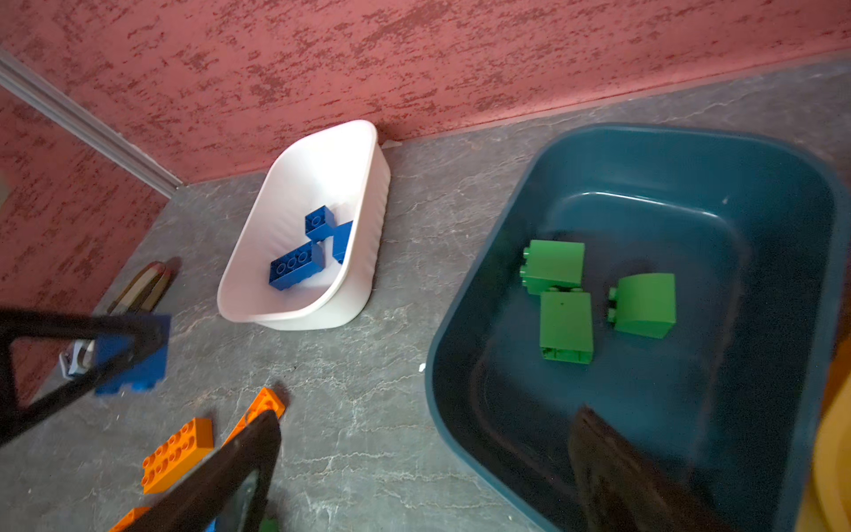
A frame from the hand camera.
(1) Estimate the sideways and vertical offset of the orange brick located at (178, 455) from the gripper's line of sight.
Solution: Correction is 23.3cm to the left and 20.4cm down.
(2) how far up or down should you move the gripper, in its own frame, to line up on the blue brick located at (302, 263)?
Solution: Go 7.5cm down.
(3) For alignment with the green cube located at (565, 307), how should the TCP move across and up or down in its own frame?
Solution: It's 10.3cm to the right and 3.4cm down in the gripper's frame.
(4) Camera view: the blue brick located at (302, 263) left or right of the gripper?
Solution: Left, that's it.
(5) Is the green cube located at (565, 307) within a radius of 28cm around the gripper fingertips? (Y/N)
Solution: Y
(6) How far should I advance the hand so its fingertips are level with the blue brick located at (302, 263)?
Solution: About 25.0cm along the axis.
